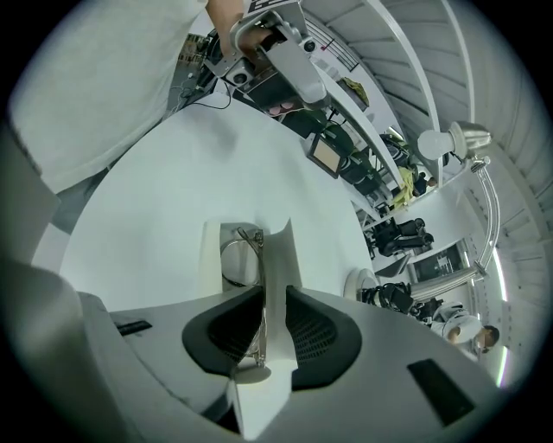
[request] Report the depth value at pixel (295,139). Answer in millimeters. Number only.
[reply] 461
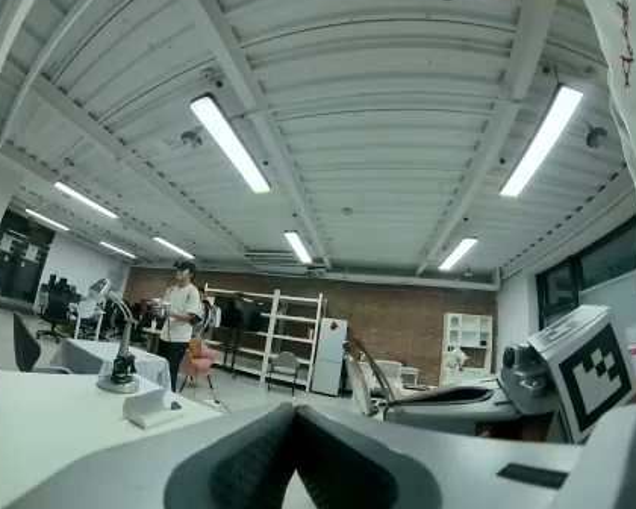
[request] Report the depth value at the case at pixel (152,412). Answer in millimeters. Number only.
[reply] 441
